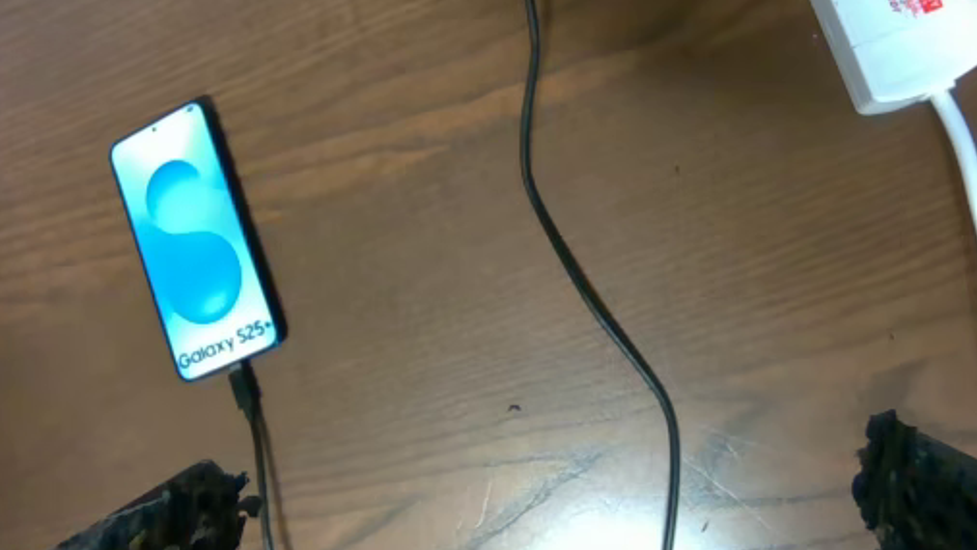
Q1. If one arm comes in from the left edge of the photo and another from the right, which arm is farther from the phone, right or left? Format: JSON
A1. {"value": "right"}

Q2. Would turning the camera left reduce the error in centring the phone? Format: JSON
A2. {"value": "yes"}

